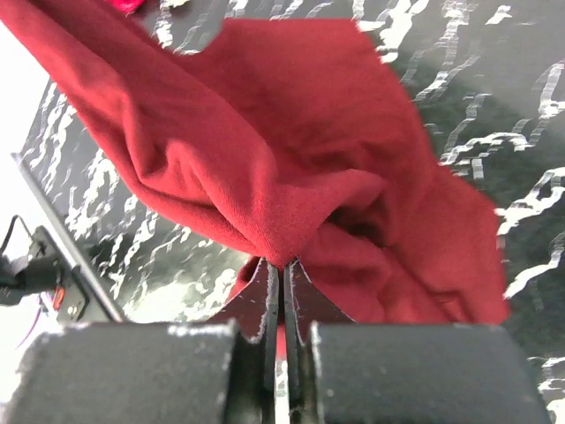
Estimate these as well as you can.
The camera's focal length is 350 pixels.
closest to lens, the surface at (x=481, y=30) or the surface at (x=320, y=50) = surface at (x=481, y=30)
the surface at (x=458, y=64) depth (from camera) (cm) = 30.2
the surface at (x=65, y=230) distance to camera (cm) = 61.9
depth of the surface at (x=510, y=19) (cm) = 28.2
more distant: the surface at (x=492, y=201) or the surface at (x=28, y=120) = surface at (x=28, y=120)
